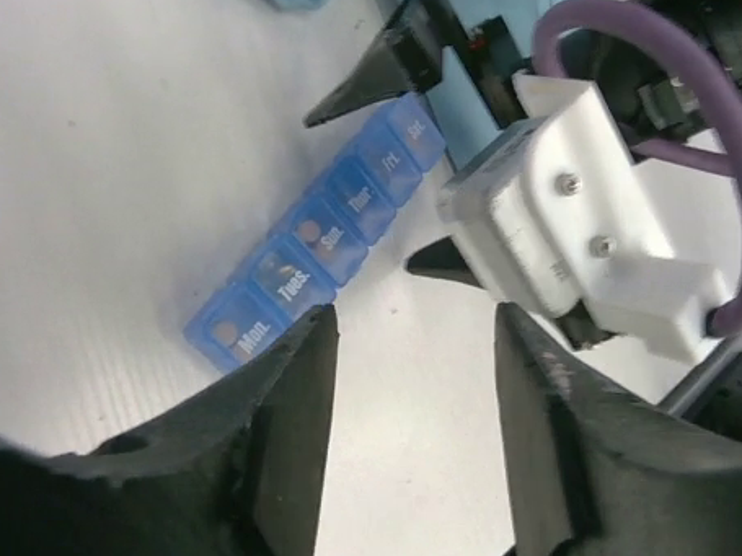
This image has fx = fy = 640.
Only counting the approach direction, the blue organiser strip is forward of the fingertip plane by 9.1 centimeters.
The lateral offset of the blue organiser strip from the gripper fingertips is 4.5 centimeters left.
